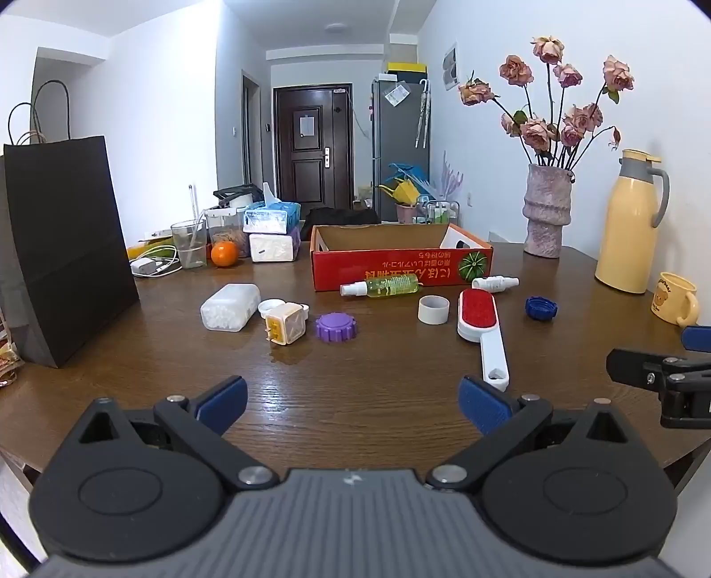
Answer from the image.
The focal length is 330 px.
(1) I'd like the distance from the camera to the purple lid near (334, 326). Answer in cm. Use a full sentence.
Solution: From the viewpoint of this photo, the purple lid near (334, 326) is 42.7 centimeters away.
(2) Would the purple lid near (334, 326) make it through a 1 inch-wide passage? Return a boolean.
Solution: False
